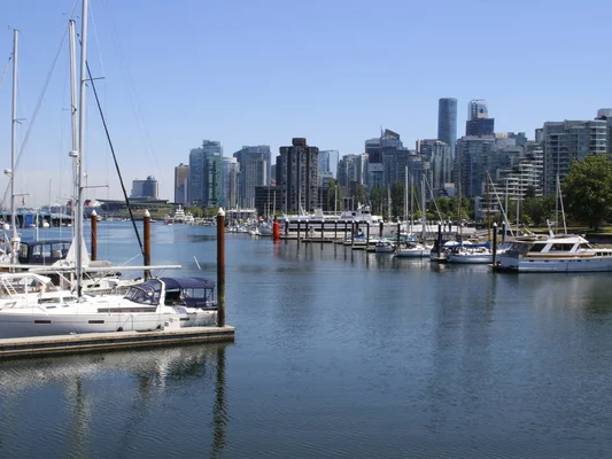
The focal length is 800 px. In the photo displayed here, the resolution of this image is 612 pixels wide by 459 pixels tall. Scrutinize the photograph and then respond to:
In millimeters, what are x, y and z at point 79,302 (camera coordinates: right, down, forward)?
(-10858, 3501, 38420)

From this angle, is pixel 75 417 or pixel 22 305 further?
pixel 22 305

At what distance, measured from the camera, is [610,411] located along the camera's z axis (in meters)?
30.1

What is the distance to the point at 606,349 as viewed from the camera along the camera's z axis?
41.8m

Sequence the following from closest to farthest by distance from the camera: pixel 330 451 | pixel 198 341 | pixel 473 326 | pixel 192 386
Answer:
pixel 330 451, pixel 192 386, pixel 198 341, pixel 473 326

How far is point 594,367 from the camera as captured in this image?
1472 inches

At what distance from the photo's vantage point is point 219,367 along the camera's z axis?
3579 centimetres

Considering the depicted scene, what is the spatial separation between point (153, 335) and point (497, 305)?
96.8ft

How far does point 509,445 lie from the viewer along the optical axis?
2603 cm

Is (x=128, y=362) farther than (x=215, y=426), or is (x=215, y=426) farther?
(x=128, y=362)

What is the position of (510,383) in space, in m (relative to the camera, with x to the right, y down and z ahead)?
(8.60, 6.50, 33.99)

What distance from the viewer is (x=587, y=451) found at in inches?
1012

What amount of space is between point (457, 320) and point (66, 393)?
27482 mm

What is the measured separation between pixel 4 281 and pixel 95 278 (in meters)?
11.5

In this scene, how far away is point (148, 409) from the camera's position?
2952 cm

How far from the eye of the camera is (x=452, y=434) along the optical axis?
88.9 ft

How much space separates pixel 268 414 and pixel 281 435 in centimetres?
233

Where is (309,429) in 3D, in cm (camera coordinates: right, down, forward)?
(12, 682, 2735)

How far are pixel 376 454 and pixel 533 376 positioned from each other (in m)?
12.8

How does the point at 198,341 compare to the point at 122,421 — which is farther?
the point at 198,341

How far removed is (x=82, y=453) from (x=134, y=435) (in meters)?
2.14

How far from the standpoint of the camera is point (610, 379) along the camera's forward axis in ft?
115

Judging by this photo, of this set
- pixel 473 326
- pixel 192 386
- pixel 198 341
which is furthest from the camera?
pixel 473 326
